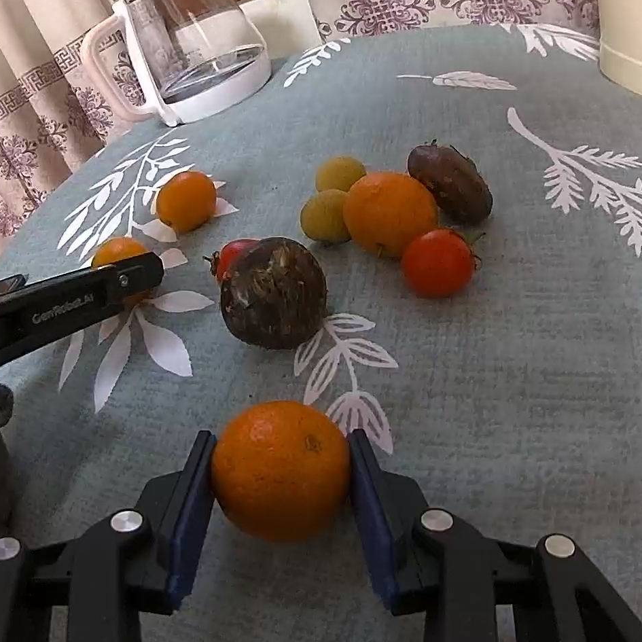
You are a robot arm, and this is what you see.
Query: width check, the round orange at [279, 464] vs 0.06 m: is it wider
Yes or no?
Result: No
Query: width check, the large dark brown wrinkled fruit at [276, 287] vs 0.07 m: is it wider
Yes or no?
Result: No
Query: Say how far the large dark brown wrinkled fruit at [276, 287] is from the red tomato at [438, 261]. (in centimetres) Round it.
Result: About 6 cm
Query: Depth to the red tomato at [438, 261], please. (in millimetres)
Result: About 143 mm
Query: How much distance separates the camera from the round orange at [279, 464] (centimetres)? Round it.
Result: About 10 cm
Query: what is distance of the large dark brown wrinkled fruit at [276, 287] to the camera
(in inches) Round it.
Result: About 6 in
